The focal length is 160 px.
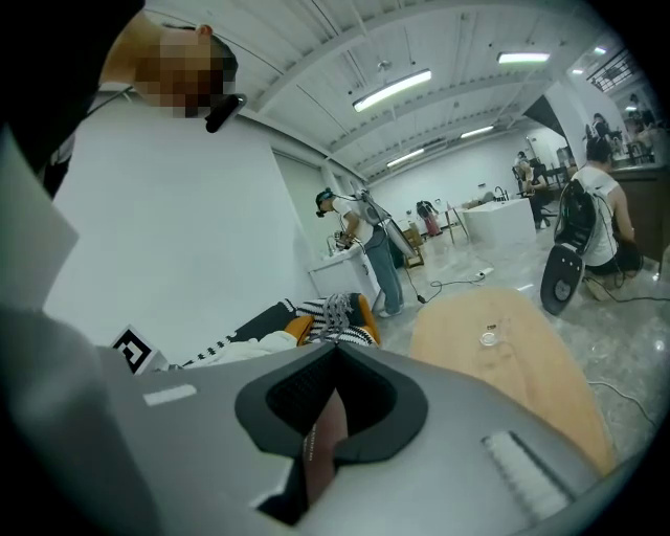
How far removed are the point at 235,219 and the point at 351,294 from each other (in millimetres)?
1055

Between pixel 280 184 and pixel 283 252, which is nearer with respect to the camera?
pixel 283 252

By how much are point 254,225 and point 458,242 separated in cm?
360.4

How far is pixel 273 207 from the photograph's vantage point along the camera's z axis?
4.888ft

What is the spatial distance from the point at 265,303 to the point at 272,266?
0.321 meters

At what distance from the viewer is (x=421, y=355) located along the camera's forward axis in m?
0.449

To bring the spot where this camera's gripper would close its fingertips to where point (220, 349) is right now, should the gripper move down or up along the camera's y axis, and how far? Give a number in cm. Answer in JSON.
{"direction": "down", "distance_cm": 38.6}

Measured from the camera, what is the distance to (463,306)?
0.559 metres

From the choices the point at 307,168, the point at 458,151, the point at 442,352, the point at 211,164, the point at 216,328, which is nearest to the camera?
the point at 442,352

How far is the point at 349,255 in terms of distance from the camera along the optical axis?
4.657 feet

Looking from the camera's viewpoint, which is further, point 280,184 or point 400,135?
point 400,135

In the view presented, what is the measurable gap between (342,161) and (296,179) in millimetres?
1840

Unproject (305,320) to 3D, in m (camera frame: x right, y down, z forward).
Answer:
(-0.213, 0.381, 1.071)

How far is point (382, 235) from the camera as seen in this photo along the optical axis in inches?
53.23

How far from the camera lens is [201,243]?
839 mm

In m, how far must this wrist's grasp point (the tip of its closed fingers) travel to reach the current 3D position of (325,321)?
1.022

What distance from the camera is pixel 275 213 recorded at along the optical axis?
1494mm

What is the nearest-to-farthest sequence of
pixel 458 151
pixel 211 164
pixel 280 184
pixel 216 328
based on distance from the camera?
1. pixel 216 328
2. pixel 211 164
3. pixel 280 184
4. pixel 458 151

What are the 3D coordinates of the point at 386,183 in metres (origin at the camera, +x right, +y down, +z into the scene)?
(1.581, -2.560, 4.384)

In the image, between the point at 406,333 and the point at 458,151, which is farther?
the point at 458,151

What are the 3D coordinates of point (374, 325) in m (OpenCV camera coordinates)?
(0.256, 0.381, 0.983)

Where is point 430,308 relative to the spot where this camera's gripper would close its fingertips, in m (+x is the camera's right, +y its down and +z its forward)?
(0.457, 0.142, 0.559)

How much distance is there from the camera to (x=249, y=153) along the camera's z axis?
4.495 ft

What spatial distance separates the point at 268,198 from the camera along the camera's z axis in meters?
1.457

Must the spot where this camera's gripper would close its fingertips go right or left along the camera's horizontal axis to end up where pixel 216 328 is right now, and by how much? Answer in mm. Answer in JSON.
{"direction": "left", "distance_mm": 705}

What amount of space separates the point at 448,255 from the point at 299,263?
95.87 inches

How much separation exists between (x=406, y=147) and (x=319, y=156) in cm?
239.9
